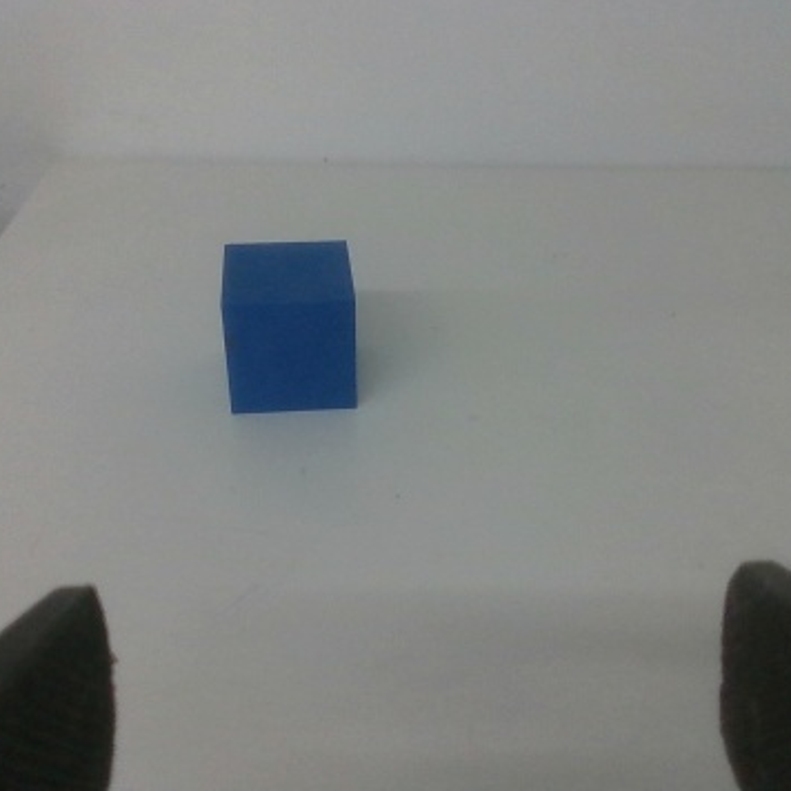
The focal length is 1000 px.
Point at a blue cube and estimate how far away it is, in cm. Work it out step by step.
Pixel: (287, 283)
Edges: (287, 242), (291, 409)
Apparent span = √((291 − 287)² + (409 − 242)²) = 167 px
Real span ≈ 6.8 cm
Distance = focal length × real span / apparent span = 1000 × 6.8 / 167 = 40.7 cm
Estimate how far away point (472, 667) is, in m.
0.30
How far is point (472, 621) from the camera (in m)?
0.31
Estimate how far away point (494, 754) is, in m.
0.27
